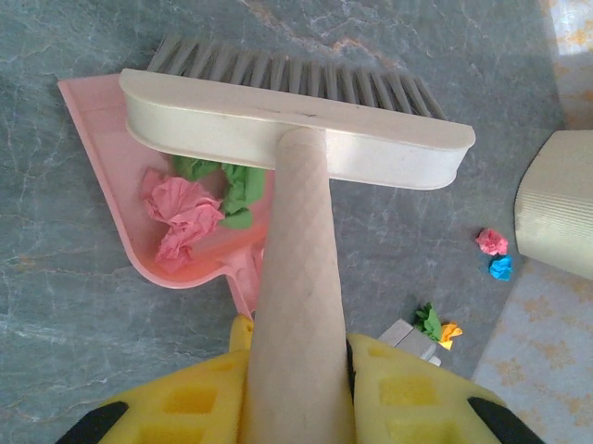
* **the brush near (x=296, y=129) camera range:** 14.4 centimetres
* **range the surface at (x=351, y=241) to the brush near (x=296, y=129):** 23.5 centimetres
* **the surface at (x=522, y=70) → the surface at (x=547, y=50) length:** 8.1 centimetres
